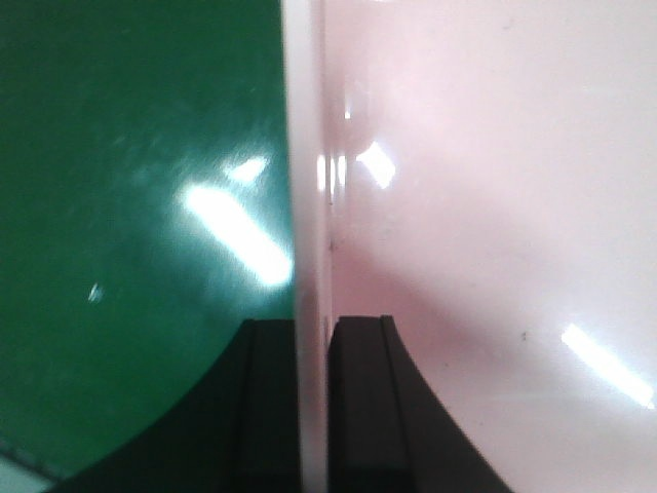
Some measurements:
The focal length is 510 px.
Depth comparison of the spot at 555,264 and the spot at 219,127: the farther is the spot at 219,127.
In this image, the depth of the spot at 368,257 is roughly two hundred seven millimetres.
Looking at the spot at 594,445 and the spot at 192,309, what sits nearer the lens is the spot at 594,445.
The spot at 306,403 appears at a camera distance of eighty-five millimetres.
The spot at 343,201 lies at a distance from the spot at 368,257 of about twenty-five millimetres.
